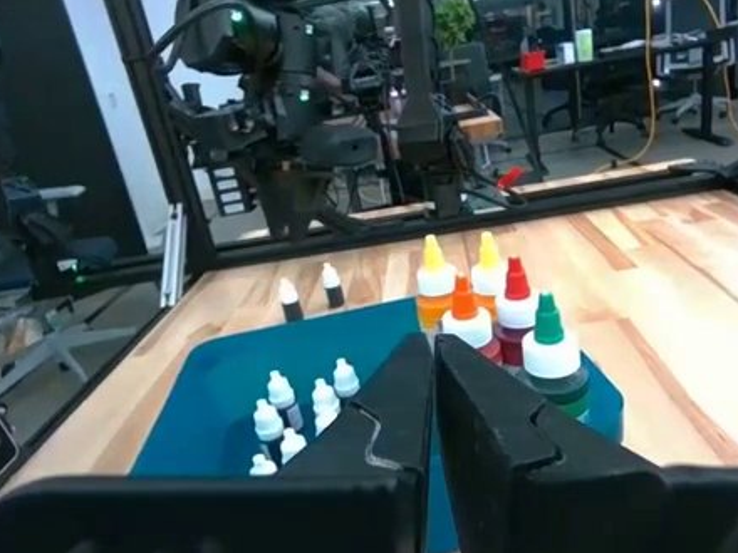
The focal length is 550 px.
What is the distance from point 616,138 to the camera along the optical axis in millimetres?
4256

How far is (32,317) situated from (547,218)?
2.316 m

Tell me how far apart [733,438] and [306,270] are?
21.13 inches

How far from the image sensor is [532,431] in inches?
2.61

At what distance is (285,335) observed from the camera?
41.2 centimetres

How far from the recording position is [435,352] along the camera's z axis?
9.7cm

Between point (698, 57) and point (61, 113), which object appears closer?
point (61, 113)

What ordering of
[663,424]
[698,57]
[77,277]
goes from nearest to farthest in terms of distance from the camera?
1. [663,424]
2. [77,277]
3. [698,57]

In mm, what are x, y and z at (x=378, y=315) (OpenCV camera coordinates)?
(7, 29, 407)

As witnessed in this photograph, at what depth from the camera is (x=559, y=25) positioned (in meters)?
3.744

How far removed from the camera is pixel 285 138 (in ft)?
1.541

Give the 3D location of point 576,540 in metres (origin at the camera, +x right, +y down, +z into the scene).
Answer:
(0.019, 0.024, 0.048)

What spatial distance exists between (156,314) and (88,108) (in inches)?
90.91

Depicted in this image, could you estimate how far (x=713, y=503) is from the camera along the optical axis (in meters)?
0.033

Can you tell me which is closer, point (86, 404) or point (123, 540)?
point (123, 540)

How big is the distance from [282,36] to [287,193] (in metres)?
0.136

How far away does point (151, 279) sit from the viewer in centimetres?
78.6

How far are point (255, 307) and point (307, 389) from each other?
251 mm

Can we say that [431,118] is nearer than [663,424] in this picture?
No

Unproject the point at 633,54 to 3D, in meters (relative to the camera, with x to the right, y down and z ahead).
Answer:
(1.833, -1.539, 3.680)

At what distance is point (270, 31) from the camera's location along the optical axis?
455 mm

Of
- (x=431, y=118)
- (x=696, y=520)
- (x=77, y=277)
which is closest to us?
(x=696, y=520)

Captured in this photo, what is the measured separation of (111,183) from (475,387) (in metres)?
2.915
